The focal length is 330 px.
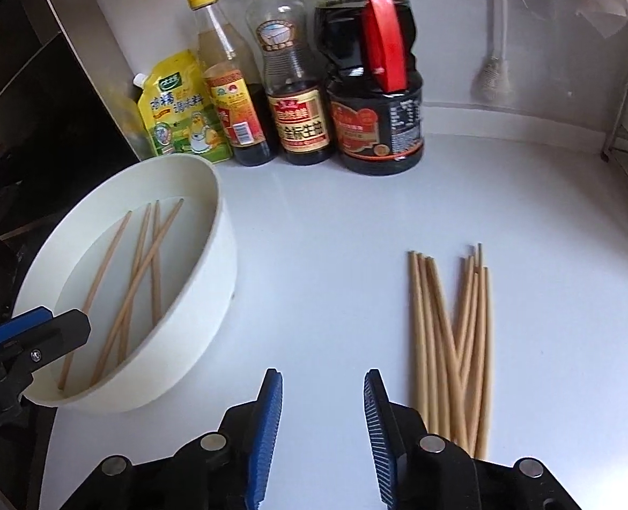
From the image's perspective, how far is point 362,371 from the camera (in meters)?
0.226

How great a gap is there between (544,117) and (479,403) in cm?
37.8

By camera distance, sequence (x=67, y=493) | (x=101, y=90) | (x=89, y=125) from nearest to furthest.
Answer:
(x=67, y=493) < (x=101, y=90) < (x=89, y=125)

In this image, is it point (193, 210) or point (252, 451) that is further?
point (193, 210)

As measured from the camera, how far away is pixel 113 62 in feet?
1.116

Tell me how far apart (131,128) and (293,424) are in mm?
436

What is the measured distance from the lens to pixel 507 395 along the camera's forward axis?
0.189m

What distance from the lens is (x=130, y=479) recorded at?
55 mm

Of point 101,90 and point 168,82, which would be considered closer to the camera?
point 101,90

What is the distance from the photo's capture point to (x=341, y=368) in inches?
9.06

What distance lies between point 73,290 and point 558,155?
0.643 metres

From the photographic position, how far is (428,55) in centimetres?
32.6

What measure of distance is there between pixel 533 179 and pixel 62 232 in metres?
0.576

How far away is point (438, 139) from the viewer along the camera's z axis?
1.268 feet

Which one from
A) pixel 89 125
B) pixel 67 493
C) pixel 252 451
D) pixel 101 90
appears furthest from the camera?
pixel 89 125

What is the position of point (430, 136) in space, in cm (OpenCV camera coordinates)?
(14.9, -15.8, 39.2)

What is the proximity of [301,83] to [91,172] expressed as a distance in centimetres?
36.5

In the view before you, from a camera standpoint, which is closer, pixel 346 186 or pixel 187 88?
pixel 346 186

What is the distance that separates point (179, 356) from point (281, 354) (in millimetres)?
79

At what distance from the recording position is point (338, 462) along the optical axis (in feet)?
0.615

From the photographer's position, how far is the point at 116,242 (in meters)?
0.353

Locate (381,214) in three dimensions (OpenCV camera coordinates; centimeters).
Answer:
(6.5, -4.1, 31.9)

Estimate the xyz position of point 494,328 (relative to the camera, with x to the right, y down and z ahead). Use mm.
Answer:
(140, 52, 223)
